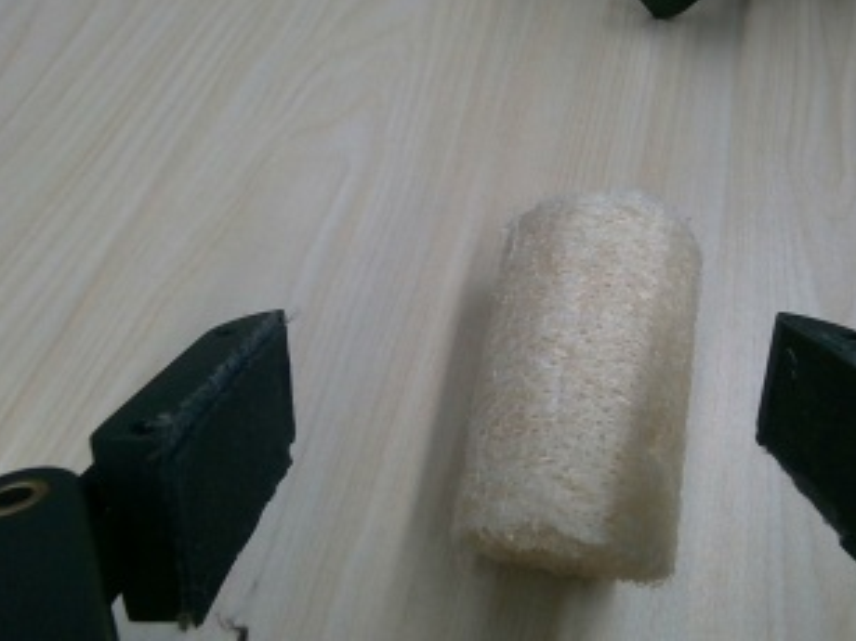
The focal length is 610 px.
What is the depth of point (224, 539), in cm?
7.3
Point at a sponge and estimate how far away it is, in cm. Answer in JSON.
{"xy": [578, 422], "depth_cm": 11.7}
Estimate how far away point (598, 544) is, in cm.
10.9
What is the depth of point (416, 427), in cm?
16.4
